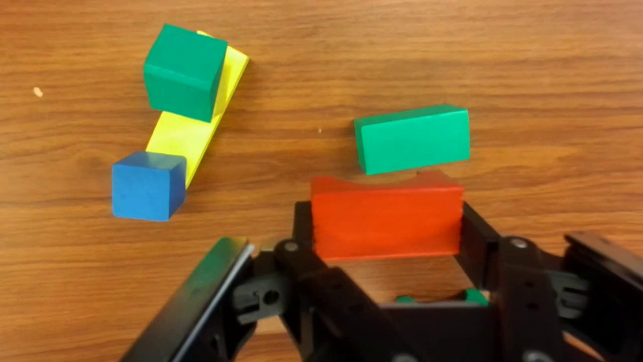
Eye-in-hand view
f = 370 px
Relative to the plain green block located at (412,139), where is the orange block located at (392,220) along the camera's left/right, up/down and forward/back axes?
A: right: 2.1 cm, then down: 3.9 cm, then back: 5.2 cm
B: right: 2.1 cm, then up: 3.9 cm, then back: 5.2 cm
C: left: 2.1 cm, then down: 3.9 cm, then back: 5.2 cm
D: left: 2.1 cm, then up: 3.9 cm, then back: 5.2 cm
C

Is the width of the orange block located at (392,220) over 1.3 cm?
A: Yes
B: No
A

